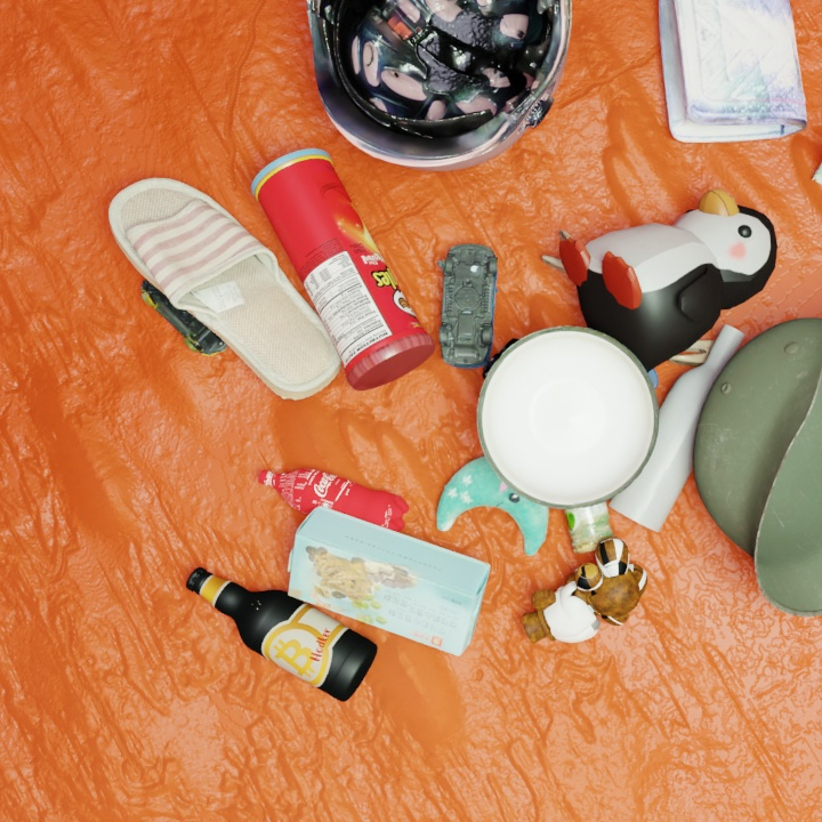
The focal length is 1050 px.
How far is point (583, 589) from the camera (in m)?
0.904
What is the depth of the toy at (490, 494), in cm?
97.3
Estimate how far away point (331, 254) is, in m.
0.931
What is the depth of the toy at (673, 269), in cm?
94.4
